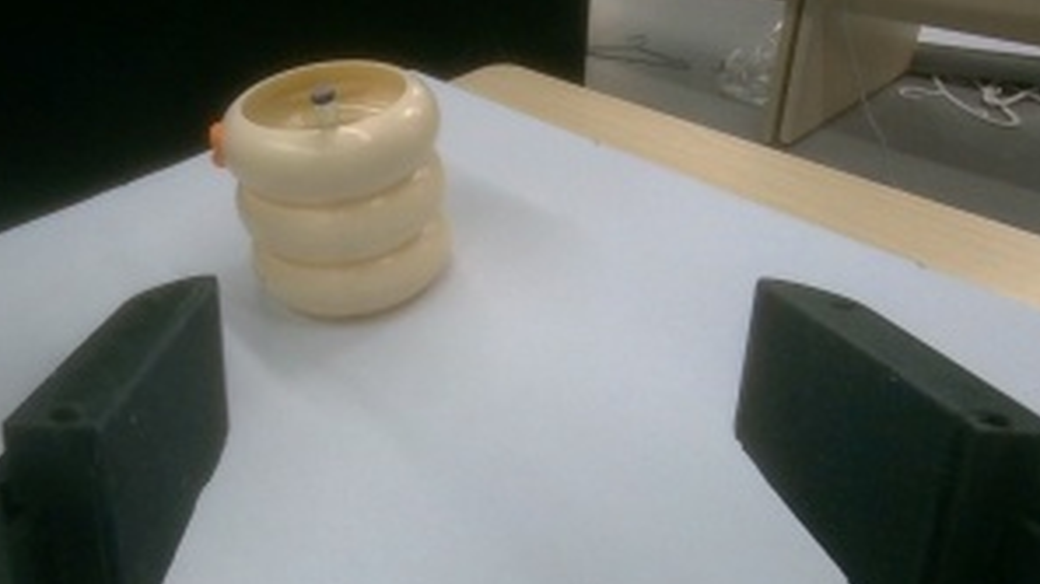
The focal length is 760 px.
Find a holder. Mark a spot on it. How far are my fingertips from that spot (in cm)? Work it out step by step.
Where the fingertips would meet: pixel (472, 314), depth ≈ 11.2 cm
Holder: pixel (348, 194), depth ≈ 33.0 cm
Ahead = object depth - fingertip depth = 33.0 - 11.2 = 21.8 cm
Right of the fingertips ≈ -3.6 cm
Down from the fingertips ≈ -3.9 cm
Distance = √(ahead² + right² + down²) = √(21.8² + (-3.6)² + (-3.9)²) = 22.4 cm
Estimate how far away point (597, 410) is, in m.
0.310
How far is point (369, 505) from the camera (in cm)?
28.5
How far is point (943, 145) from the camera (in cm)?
181.9
